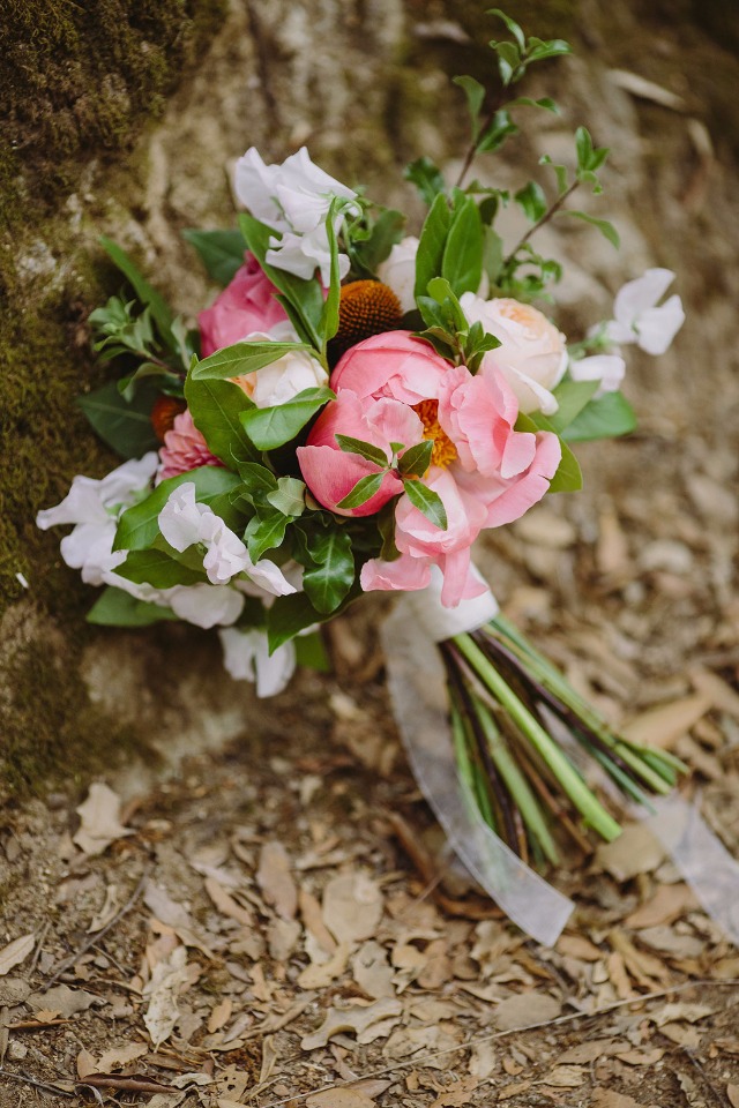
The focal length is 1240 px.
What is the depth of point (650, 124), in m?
0.918
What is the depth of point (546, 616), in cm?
84.5
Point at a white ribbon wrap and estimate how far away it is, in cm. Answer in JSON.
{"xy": [440, 758], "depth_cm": 71.7}
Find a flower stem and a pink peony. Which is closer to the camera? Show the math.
Flower stem: at (540, 741), depth ≈ 67.5 cm
Pink peony: at (458, 458), depth ≈ 57.0 cm
Compare the depths: 57.0 < 67.5
Answer: pink peony
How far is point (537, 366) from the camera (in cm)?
59.4
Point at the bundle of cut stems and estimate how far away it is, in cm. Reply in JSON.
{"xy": [536, 745], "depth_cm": 67.6}
